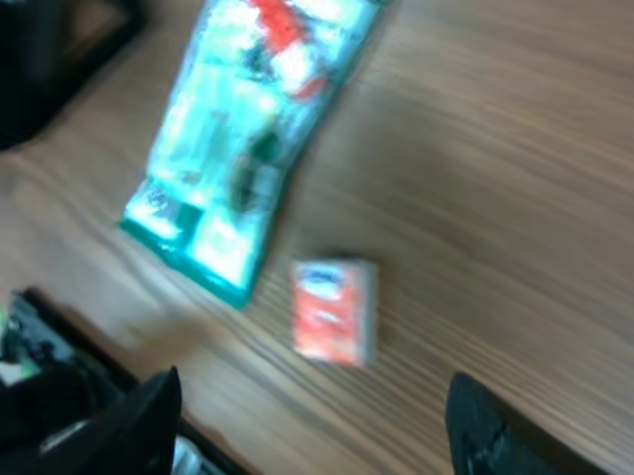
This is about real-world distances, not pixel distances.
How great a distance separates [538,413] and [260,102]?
285 mm

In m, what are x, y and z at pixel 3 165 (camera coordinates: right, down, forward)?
(-0.370, -0.085, 0.497)

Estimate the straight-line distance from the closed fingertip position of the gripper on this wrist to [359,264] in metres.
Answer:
0.213

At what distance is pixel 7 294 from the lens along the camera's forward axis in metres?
0.521

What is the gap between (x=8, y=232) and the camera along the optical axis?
1.662 ft

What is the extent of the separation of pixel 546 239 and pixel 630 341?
0.252ft

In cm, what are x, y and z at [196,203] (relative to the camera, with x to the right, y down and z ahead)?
(-9.5, -2.7, 33.8)

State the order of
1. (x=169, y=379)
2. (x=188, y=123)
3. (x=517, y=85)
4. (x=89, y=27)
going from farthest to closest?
(x=89, y=27) → (x=188, y=123) → (x=517, y=85) → (x=169, y=379)

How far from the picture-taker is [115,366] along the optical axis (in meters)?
0.442

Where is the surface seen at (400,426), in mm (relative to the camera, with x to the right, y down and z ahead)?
(64, 144, 324)

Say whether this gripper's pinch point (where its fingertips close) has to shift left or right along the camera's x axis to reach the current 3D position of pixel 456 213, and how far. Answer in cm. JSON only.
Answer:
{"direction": "right", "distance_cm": 9.6}

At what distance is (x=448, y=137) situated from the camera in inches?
11.41

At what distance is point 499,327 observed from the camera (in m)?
0.288

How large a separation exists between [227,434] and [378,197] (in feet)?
0.858

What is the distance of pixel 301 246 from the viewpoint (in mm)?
344

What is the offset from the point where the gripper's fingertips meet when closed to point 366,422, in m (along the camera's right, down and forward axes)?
(0.040, 0.111, 0.241)

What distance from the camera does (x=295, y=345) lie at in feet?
1.167

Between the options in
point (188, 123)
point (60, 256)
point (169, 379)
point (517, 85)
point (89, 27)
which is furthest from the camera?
point (60, 256)

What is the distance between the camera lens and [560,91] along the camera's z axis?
0.854ft

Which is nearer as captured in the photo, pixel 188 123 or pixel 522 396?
pixel 522 396

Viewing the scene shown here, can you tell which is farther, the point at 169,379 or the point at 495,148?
the point at 495,148

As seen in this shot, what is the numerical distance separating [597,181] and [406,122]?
0.124m

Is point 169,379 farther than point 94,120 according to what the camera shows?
No

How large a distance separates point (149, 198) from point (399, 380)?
0.840 feet

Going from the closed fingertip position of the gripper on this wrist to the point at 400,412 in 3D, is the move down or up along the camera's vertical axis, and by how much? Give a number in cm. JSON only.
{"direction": "down", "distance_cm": 9.7}

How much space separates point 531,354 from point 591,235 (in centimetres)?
8.5

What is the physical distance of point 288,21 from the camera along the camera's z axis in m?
0.299
